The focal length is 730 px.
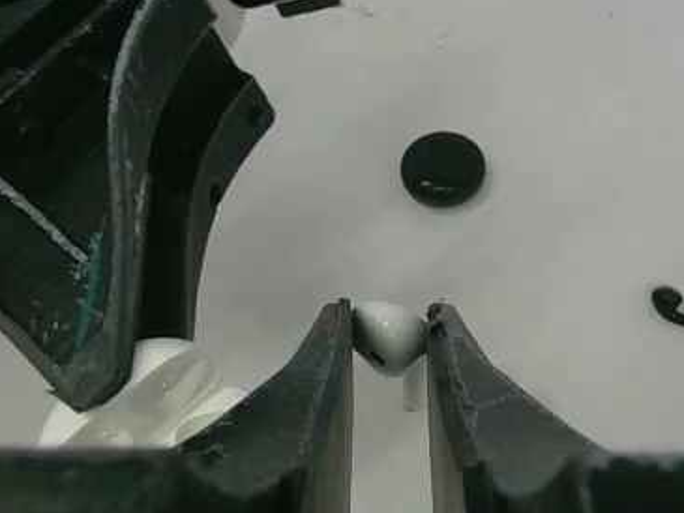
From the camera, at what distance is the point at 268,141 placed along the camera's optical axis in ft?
1.520

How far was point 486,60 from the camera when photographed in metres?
0.471

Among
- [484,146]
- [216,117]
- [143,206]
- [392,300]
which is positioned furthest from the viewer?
[484,146]

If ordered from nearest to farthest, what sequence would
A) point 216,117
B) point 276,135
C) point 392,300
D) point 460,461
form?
point 460,461 < point 216,117 < point 392,300 < point 276,135

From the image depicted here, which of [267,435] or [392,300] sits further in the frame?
[392,300]

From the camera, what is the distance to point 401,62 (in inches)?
18.98

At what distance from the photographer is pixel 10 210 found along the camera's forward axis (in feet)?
0.615

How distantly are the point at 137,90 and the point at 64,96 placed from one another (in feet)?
0.067

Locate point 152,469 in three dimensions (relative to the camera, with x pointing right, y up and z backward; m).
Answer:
(-0.009, -0.010, -0.035)

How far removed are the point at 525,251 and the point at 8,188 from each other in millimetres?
275

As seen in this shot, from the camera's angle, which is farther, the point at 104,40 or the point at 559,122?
the point at 559,122

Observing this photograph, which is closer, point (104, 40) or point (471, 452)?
point (471, 452)

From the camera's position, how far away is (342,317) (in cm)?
13.4

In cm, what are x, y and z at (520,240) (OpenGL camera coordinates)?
(9.8, 0.9, -39.5)

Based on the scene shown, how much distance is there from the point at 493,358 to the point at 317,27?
278 mm

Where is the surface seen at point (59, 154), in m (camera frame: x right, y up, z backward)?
(-0.073, 0.027, -0.195)

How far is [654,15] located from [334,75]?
0.219 meters

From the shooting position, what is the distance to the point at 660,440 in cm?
32.7

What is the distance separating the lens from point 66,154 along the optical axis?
0.195 m

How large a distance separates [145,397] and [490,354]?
0.760 ft

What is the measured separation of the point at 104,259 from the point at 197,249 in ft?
0.135

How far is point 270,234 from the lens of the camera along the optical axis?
0.424 m

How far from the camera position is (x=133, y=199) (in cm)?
18.2
